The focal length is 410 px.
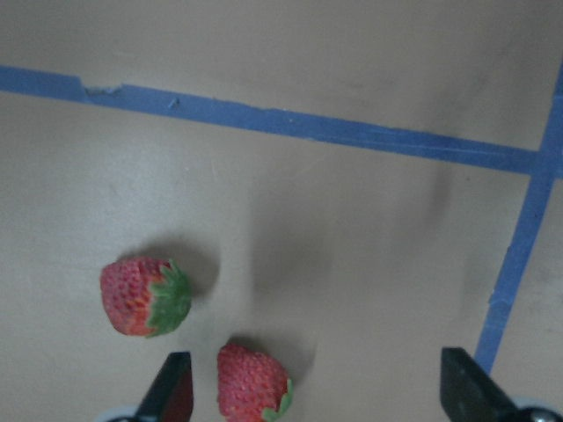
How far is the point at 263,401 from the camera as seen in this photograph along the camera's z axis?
0.531 feet

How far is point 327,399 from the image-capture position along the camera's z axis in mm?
191

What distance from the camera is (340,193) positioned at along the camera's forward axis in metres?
0.169

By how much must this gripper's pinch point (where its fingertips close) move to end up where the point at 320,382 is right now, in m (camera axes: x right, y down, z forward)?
(0.005, 0.021, 0.029)

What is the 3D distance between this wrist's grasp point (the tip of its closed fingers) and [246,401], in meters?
0.032

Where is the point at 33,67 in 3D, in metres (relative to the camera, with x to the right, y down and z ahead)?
(-0.096, -0.056, 0.157)

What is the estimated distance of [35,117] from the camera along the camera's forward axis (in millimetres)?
161

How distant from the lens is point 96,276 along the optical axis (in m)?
0.177

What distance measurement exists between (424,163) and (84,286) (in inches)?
6.04

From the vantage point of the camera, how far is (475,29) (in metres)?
0.154

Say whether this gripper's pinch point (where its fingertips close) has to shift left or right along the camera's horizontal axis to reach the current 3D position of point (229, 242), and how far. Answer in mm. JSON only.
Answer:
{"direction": "left", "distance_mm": 35}

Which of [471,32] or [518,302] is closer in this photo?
[471,32]

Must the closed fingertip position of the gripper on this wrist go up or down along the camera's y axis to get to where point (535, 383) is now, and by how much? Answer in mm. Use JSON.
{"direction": "down", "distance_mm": 22}

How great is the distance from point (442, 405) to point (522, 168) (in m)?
0.098

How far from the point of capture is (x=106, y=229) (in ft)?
0.565

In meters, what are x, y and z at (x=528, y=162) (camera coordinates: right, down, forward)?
(0.100, -0.020, 0.166)

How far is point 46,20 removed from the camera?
15.3cm

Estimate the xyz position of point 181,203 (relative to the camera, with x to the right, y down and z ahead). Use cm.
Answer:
(-4.2, -0.4, 17.0)

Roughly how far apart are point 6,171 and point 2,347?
81mm

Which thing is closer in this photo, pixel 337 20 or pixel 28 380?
pixel 337 20

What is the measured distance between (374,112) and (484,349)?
0.118m

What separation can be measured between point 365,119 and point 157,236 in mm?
99

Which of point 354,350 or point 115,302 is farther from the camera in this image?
point 354,350

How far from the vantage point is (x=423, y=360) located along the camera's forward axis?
0.186m

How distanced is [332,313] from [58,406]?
0.446 ft
